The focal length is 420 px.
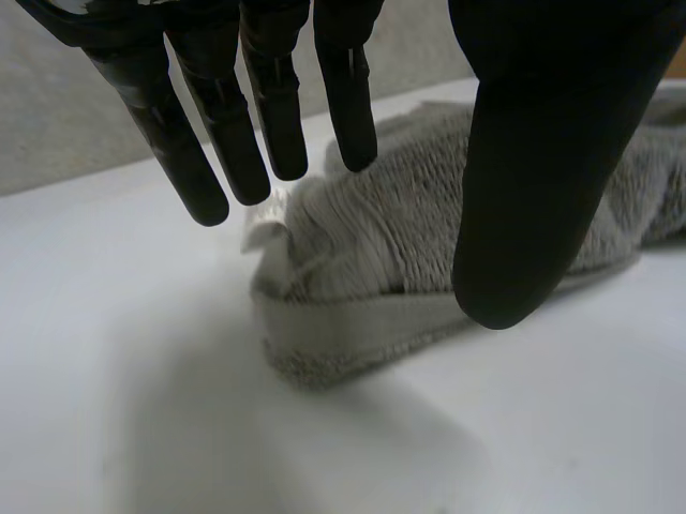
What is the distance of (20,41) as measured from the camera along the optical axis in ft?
1.575

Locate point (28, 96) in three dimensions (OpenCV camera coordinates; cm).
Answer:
(-37.8, -19.6, 49.9)

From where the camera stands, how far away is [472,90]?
31.88 inches

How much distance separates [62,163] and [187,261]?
0.344 meters

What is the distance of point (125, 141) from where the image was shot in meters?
0.574

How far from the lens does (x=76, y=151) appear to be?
54.5cm

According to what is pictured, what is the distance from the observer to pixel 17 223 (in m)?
0.428

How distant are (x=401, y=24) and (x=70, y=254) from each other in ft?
2.234

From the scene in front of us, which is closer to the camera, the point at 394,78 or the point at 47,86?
the point at 47,86

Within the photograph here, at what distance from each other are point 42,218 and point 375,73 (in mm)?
582

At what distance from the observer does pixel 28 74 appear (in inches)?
19.40

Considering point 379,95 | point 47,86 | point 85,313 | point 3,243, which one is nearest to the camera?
point 85,313

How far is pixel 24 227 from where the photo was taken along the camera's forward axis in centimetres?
41.4

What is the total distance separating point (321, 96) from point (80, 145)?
1.226 ft

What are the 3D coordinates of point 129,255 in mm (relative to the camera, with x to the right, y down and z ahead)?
(-177, -4, 345)

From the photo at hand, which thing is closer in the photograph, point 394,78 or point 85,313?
point 85,313

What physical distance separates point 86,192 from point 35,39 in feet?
0.609

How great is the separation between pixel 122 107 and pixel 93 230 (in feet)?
0.820

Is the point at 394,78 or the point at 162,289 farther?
the point at 394,78

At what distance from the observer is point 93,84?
20.90 inches

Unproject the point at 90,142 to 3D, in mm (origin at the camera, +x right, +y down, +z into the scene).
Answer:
(-334, -156, 550)

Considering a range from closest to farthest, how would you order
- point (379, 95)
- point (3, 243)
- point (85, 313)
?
point (85, 313) < point (3, 243) < point (379, 95)

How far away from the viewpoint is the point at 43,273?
12.87 inches
